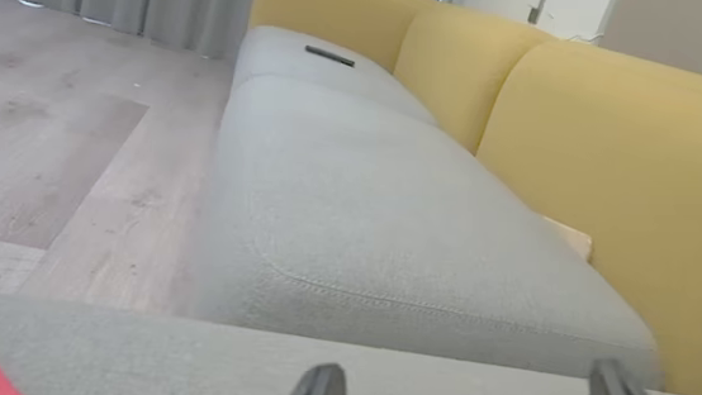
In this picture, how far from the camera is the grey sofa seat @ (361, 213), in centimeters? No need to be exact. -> 76 centimeters.
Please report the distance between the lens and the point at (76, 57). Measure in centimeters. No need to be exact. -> 270 centimeters.
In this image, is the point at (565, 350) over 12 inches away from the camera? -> Yes.
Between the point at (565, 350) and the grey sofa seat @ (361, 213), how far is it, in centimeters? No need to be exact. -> 29 centimeters.
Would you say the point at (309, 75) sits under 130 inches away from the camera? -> Yes.
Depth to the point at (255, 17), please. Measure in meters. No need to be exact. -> 2.92 meters.
